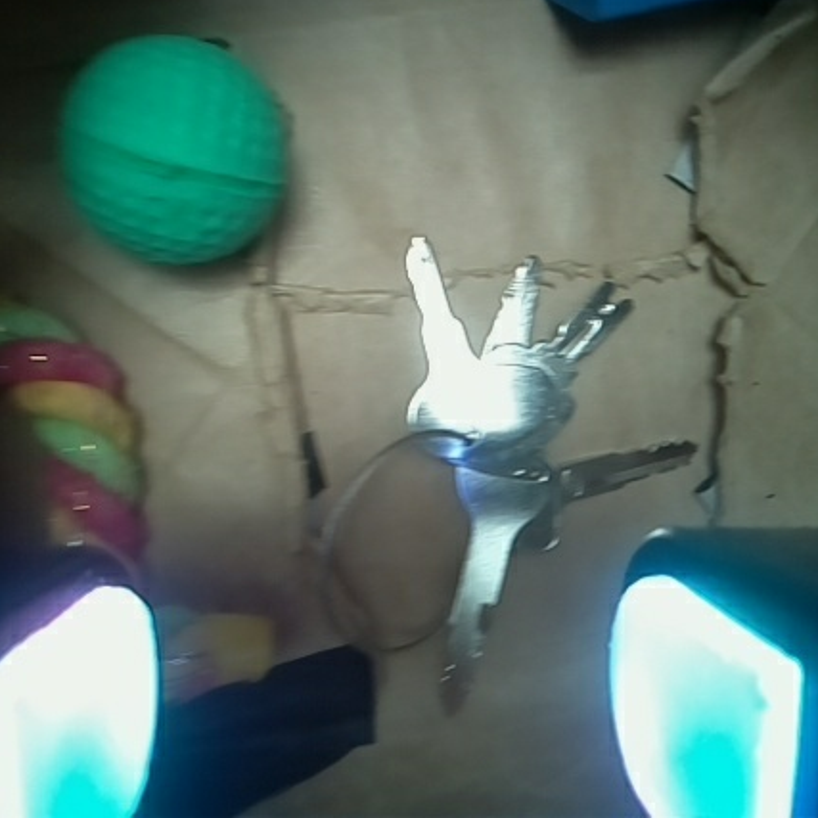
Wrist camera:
In this shot, the vertical image direction of the green ball with respect to the silver keys is up.
If the robot picked up the green ball, it would carry it to the silver keys by moving it to the right in the frame.
Camera depth of the silver keys relative to the green ball: farther.
